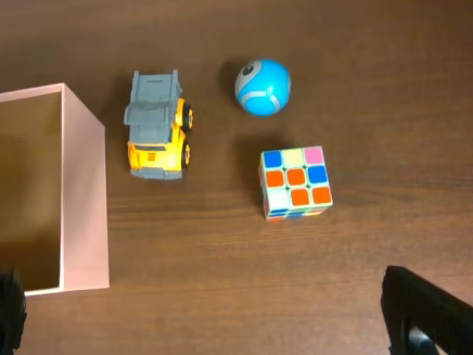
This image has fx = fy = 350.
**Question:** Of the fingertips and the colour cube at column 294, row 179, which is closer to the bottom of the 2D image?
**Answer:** The fingertips are nearer the bottom of the 2D image than the colour cube at column 294, row 179.

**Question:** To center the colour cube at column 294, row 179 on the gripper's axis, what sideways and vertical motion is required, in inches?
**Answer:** You'd move 3.6 in right and 3.1 in down.

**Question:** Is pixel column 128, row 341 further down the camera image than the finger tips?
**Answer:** Yes.

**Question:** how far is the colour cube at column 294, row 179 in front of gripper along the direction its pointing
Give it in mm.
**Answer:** Approx. 213 mm.

